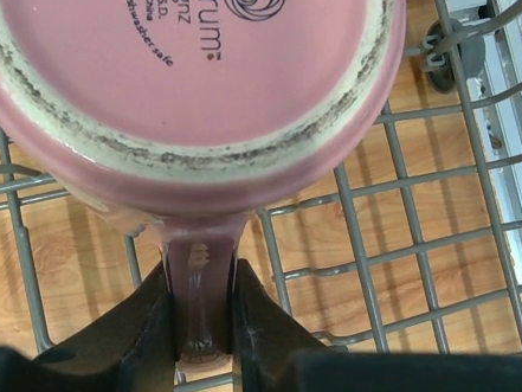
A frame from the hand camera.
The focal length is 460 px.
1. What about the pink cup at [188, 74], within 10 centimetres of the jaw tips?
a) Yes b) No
a
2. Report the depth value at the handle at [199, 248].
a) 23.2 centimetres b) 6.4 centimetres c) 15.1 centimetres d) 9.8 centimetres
d
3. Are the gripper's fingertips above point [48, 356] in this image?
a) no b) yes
b
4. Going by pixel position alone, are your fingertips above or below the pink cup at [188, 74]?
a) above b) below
b
